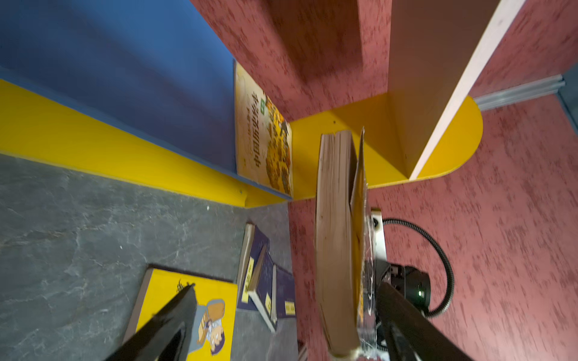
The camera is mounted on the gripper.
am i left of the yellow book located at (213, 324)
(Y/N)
N
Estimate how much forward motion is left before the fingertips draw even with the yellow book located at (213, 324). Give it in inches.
6.5 in
